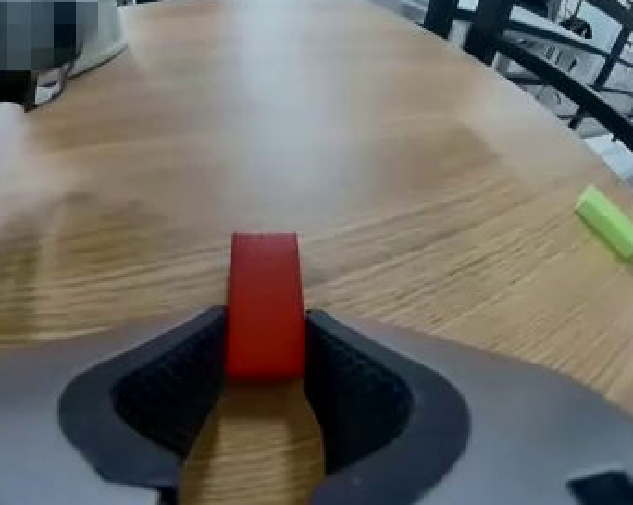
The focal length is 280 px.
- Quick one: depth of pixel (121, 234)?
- 132mm
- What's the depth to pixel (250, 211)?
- 153mm
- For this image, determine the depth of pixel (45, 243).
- 118mm
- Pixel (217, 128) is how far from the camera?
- 187mm
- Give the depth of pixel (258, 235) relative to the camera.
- 128mm
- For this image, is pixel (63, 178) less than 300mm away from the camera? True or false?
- true
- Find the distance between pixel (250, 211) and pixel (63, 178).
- 137mm
